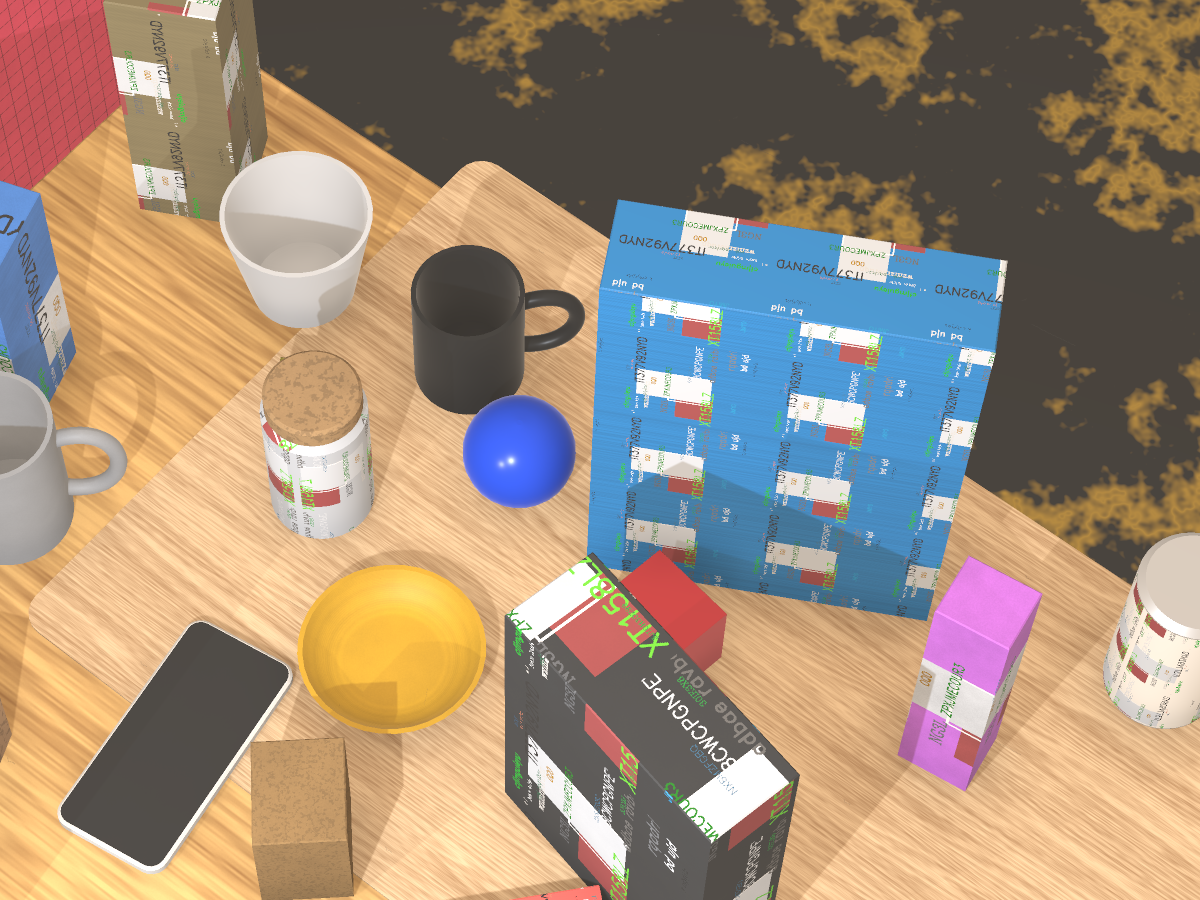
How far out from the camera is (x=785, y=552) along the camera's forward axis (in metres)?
1.769

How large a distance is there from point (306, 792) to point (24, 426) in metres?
0.306

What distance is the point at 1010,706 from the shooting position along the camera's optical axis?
178.5 centimetres

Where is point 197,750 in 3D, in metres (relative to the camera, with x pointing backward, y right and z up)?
(-1.749, -0.227, -0.169)

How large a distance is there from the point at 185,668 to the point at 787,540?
1.153 feet

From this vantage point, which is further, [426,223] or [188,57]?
[426,223]

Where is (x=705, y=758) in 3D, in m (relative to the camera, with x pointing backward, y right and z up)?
(-1.523, 0.052, -0.151)

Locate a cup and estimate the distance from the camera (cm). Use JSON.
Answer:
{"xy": [298, 234], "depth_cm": 192.4}

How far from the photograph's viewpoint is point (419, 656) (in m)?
1.787

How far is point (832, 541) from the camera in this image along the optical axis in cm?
174.9

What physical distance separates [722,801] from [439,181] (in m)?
1.290

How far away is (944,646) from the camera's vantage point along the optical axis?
5.369 ft

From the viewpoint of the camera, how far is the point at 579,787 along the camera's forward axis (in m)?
1.626

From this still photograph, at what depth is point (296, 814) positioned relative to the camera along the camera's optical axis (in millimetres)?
1654

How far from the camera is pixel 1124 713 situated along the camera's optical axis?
177.9 centimetres

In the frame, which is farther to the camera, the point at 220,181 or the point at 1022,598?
the point at 220,181

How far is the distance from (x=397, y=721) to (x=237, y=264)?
0.989 feet

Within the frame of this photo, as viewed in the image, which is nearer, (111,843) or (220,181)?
(111,843)
